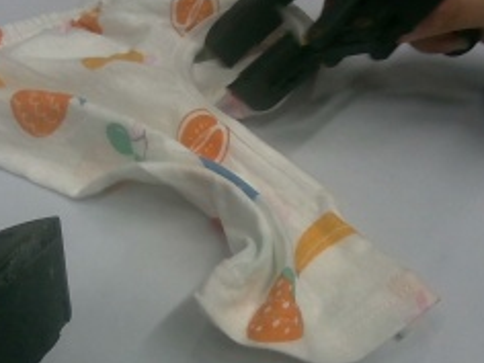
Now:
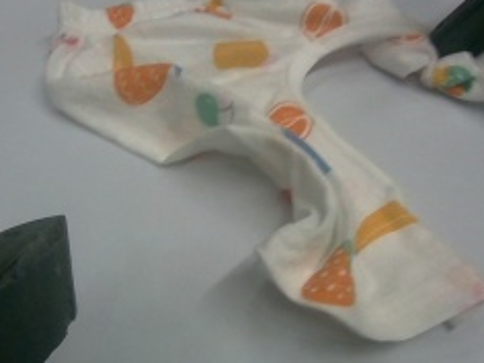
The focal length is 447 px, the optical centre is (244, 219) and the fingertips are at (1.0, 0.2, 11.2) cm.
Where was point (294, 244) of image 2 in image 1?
[233, 282]
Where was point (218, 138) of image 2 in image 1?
[134, 172]
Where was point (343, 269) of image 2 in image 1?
[286, 301]
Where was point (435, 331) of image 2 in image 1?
[386, 344]
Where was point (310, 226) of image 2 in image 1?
[248, 259]
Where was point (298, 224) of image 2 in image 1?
[234, 259]
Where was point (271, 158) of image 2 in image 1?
[193, 190]
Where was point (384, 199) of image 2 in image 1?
[318, 212]
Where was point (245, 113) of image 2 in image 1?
[159, 142]
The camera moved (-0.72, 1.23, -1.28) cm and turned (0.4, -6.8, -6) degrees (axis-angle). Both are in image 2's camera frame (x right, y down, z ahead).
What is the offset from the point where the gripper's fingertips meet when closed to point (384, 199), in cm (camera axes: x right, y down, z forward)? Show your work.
Same point in image 1: (318, 212)
Lens distortion: small
Without the rotation = (318, 212) rotated by (-0.4, 6.8, 6) degrees = (374, 226)
Shift in y = 226 - 199 = 27 px
Pixels from centre = 226 - 219 = 7 px
Depth = (focal length · move down - pixels from centre · move ahead) / shift = (447 · 1.23 - 7 · (-1.28)) / 27 = (549.81 - (-8.96)) / 27 = 558.77 / 27 = 20.7 cm
Right of the camera = (x - centre x) · depth / focal length = (384 - 244) · 20.7 / 447 = 6.5 cm
Down from the camera = (y - centre y) · depth / focal length = (199 - 219) · 20.7 / 447 = -0.9 cm
From the fingertips = (right, down, depth) - fingertips = (6.5, -0.9, 20.7) - (1.0, 0.2, 11.2) = (5.5, -1.1, 9.5) cm
Between the fingers? no
